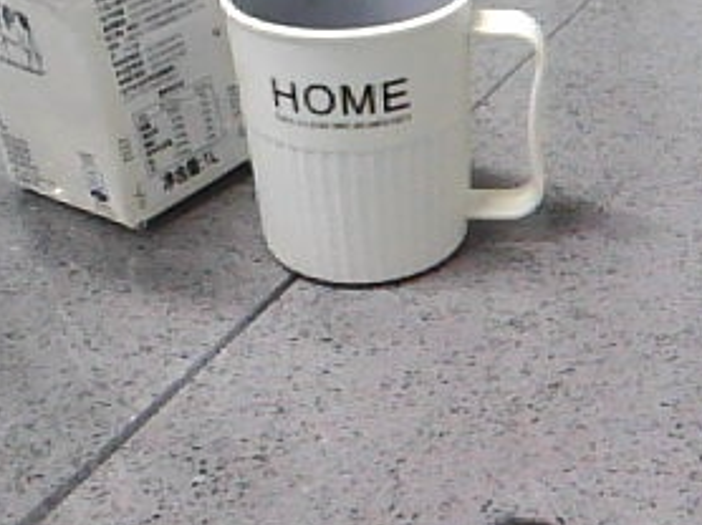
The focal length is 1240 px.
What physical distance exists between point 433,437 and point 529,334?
2.35 inches

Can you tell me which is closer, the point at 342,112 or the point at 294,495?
the point at 294,495

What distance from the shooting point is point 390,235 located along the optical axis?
0.429 metres

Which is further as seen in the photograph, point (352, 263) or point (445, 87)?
point (352, 263)

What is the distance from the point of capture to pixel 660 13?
0.635 m

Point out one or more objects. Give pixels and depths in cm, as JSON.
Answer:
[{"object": "milk", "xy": [104, 41], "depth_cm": 44.1}, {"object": "cup", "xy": [357, 117], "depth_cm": 40.1}]

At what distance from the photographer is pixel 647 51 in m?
0.596

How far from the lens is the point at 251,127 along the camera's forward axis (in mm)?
428

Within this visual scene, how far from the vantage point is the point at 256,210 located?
494mm

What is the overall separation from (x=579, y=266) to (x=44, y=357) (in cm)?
18.5

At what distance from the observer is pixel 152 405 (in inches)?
15.57

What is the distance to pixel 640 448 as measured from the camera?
357 millimetres

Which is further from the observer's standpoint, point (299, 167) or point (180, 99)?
point (180, 99)

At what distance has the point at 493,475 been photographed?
1.161ft

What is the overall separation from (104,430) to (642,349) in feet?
0.560

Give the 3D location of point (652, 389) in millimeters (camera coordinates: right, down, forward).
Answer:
(94, 40, 380)

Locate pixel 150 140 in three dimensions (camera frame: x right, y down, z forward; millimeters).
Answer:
(-73, -45, 472)

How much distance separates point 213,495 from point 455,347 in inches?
3.76
